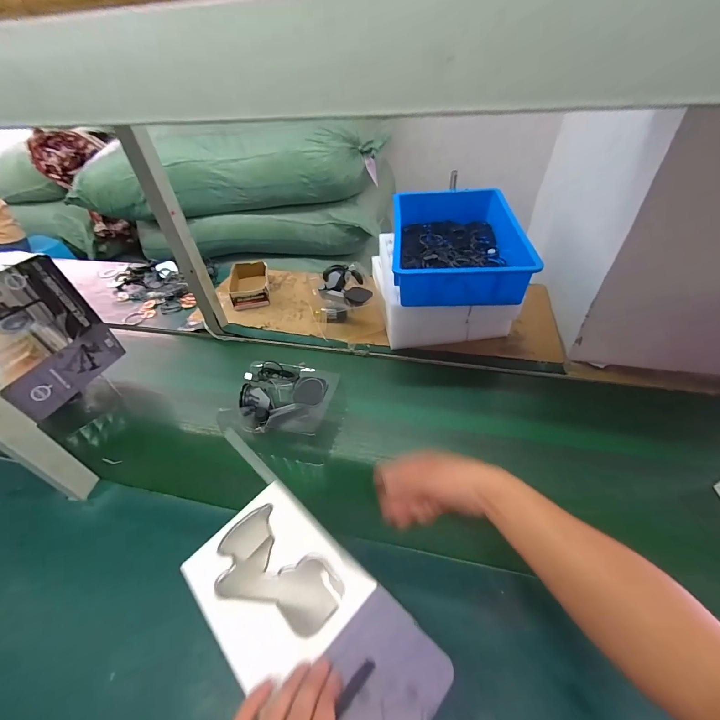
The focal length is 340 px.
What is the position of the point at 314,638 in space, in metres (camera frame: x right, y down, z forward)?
(-0.046, 0.284, 0.346)

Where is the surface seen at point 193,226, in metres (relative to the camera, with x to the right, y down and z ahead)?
(-0.861, -0.687, 1.750)

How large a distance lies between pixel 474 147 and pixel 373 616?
2405 mm

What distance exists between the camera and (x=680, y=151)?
18.31 inches

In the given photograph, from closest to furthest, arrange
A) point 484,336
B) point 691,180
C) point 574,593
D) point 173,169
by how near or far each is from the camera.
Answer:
point 574,593, point 691,180, point 484,336, point 173,169

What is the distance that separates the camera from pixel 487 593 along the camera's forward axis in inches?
18.12

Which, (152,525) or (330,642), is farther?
(152,525)

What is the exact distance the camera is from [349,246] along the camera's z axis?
68.84 inches

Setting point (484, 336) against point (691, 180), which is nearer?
point (691, 180)

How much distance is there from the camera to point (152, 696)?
527 mm

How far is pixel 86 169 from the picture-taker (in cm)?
169.9

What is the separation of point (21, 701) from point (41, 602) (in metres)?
0.111

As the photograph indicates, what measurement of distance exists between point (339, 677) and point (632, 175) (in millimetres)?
792

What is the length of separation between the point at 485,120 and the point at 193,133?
155.2 cm

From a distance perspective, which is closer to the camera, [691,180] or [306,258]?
[691,180]

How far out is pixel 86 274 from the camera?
4.016 ft

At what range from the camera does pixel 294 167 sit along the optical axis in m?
1.523

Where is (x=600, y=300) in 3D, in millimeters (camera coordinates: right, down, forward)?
(465, -114, 655)

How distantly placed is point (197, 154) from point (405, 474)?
172.5 centimetres

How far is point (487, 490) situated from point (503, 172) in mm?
2115

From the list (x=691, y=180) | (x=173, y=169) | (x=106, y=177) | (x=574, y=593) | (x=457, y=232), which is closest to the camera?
(x=574, y=593)

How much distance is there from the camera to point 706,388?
2.513 feet

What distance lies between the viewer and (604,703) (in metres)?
0.390
